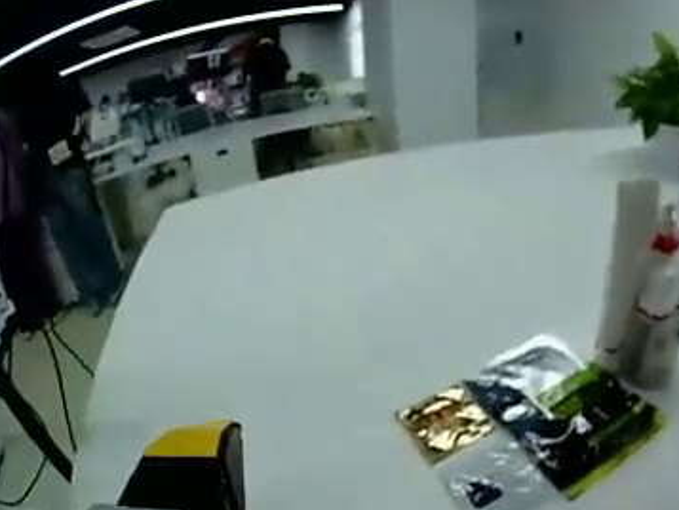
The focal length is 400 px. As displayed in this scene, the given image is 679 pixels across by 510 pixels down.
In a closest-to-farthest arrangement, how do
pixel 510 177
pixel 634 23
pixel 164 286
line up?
pixel 164 286 → pixel 510 177 → pixel 634 23

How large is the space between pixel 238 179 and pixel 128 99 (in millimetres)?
2984

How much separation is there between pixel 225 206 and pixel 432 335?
71.3 centimetres

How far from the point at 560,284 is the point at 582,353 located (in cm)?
13.5

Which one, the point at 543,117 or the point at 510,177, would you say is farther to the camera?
the point at 543,117

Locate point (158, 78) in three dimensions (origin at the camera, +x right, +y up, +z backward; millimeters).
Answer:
(-2258, 1968, -4094)

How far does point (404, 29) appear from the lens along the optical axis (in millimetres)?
2399

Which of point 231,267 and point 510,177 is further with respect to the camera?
point 510,177

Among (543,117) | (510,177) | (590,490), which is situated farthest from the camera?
(543,117)

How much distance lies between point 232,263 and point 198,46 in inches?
189.14

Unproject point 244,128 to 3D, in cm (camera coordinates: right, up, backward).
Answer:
(-72.0, 88.0, -275.5)

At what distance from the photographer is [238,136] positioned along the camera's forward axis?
2.436 m

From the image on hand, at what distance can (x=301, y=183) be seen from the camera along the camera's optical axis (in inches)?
40.91

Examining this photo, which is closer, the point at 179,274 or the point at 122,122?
the point at 179,274

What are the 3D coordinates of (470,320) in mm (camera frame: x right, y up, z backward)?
(142, -73, -420)

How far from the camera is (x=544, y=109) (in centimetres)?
265.1

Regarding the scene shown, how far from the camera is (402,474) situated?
0.268 meters

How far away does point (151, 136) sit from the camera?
4.271 m

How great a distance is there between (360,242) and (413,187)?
0.286 meters

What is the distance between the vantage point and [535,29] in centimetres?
246.3

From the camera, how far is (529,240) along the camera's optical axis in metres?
0.563

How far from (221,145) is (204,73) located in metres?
2.575

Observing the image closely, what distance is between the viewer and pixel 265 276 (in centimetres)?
60.0
